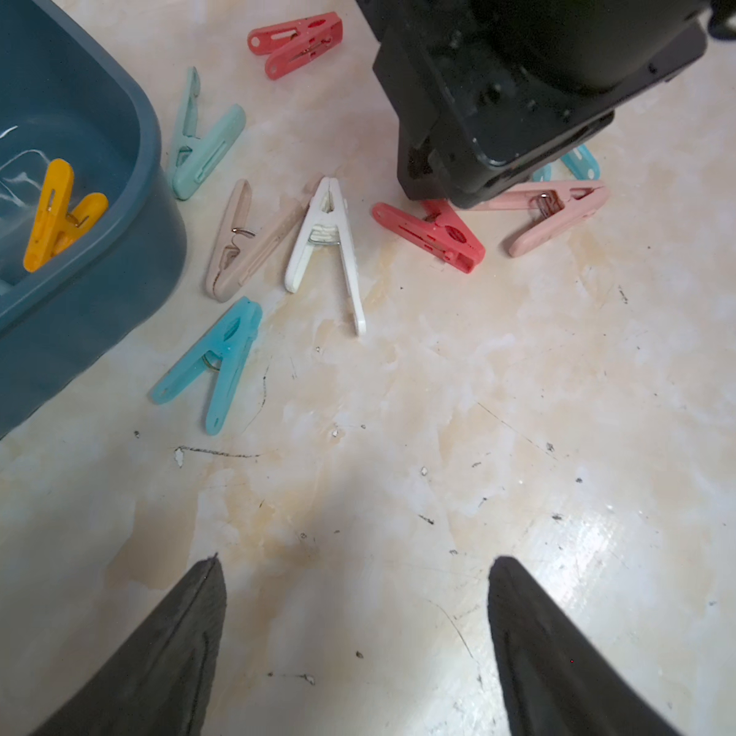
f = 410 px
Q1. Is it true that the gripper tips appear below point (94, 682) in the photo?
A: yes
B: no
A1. B

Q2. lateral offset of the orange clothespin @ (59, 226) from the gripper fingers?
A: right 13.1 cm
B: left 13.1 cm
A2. B

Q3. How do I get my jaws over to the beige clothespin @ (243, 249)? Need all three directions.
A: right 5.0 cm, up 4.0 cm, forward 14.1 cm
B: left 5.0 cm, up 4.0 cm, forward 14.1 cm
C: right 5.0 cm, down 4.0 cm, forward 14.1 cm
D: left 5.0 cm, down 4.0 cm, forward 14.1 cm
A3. B

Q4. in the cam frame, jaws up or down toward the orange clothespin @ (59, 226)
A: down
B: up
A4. B

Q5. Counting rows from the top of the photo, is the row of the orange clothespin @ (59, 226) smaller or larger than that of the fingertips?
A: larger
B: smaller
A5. B

